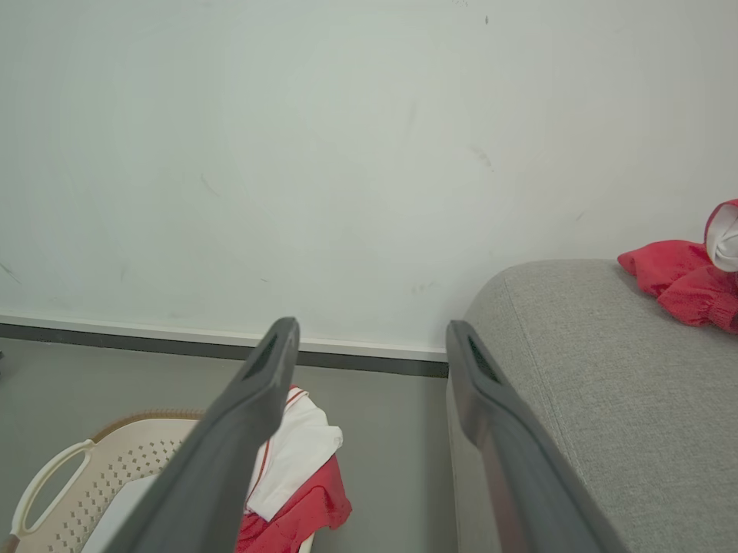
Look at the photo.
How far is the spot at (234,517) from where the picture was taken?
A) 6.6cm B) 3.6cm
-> A) 6.6cm
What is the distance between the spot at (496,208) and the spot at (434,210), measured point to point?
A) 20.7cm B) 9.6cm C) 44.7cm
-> B) 9.6cm
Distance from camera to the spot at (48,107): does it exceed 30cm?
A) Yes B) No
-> A) Yes
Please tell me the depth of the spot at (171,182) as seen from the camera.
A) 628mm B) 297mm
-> A) 628mm
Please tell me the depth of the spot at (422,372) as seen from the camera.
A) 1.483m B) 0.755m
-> B) 0.755m
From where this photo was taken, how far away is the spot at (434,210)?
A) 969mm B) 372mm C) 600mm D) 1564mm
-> C) 600mm
